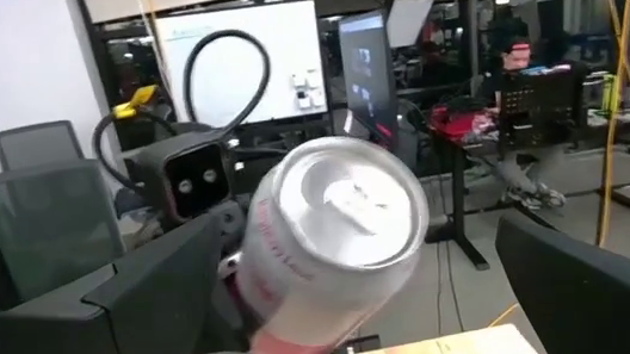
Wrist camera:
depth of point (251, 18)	2.99 metres
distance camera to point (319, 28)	3.06 metres
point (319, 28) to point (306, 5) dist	0.20 metres
